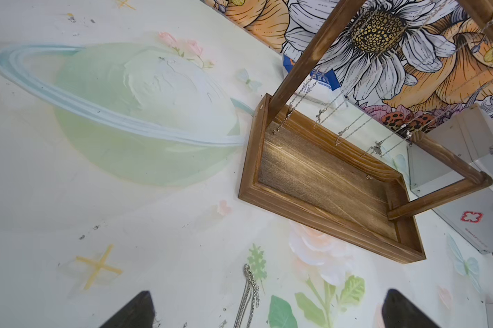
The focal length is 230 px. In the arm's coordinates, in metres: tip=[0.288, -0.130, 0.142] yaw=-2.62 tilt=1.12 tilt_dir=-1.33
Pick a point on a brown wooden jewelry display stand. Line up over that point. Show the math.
Brown wooden jewelry display stand: at (321, 183)
Where the gripper would land: (189, 320)
Offset right in the image ≈ 0.170 m
Offset up in the image ≈ 0.177 m
Image right, in the arm's axes = (cos(yaw), sin(yaw)) = (cos(-2.62), sin(-2.62)) = (-0.867, -0.498)
Image up, in the arm's axes = (-sin(yaw), cos(yaw)) = (0.498, -0.867)
Move = offset right × image right + offset up × image up = 0.170 × (-0.867, -0.498) + 0.177 × (0.498, -0.867) = (-0.059, -0.238) m
Goal = tip + move = (0.288, -0.130) + (-0.059, -0.238) = (0.229, -0.368) m
Length of the move = √((-0.059)² + (-0.238)²) = 0.245 m
Lined up already (within 0.02 m)? 0.245 ≥ 0.02, so no
